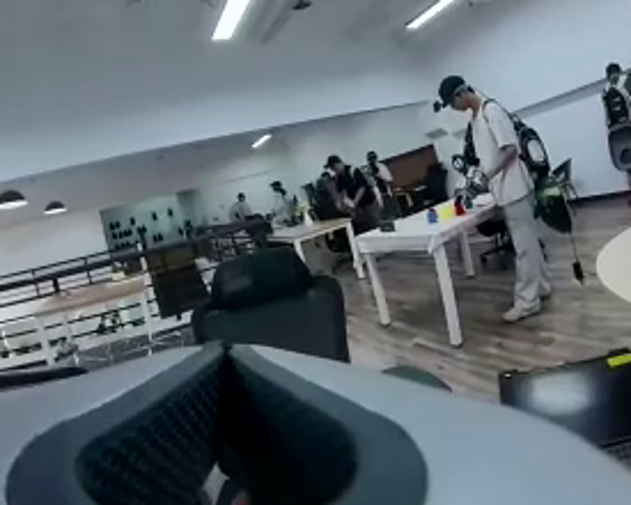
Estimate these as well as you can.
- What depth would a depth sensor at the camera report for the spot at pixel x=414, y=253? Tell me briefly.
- Roughly 550 centimeters.
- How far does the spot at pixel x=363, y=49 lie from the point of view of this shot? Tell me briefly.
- Roughly 535 centimeters.
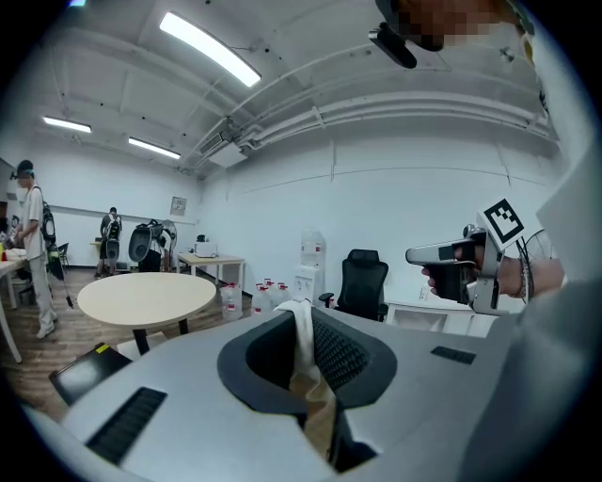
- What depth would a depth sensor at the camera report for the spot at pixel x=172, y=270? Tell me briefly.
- Roughly 349 centimeters.
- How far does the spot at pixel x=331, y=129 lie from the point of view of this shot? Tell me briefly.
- Roughly 226 centimeters.
